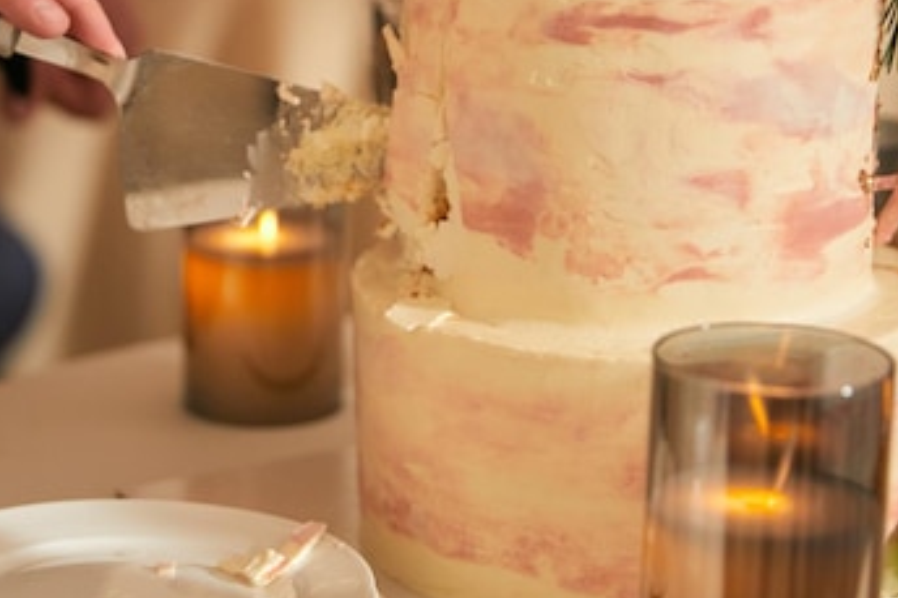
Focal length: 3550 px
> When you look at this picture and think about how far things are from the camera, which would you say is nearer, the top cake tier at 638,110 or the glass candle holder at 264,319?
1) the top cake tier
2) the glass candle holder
1)
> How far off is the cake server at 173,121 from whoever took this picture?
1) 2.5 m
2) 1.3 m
2)
